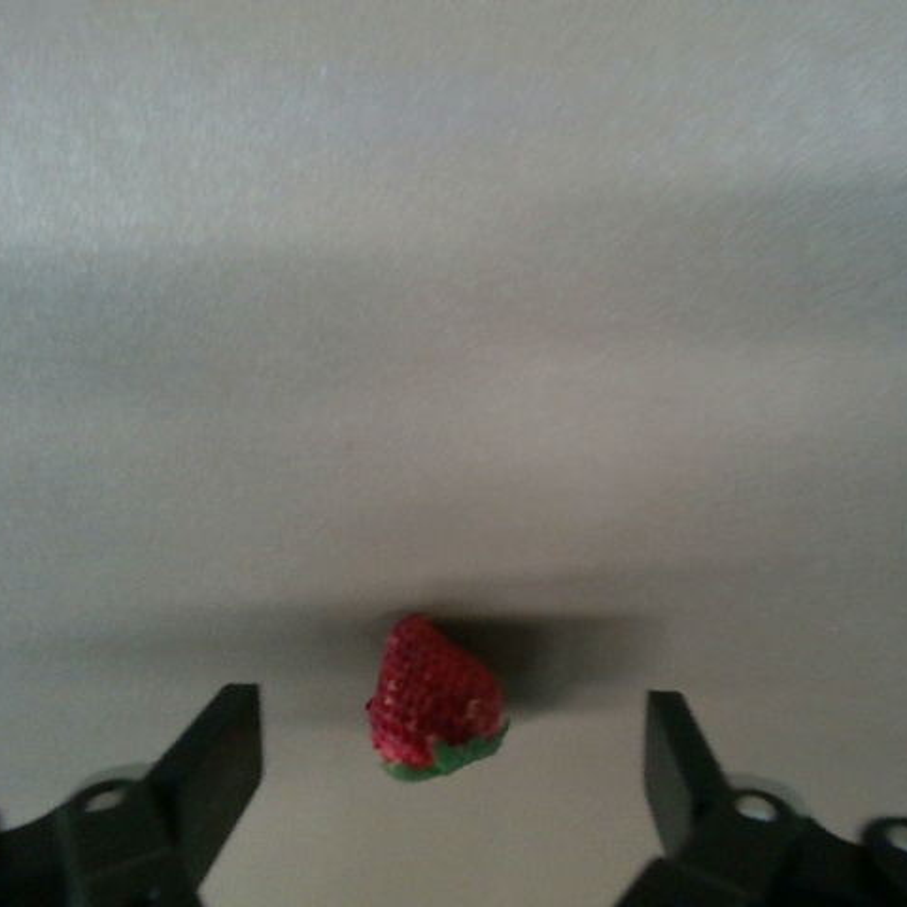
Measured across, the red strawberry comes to thirty millimetres.
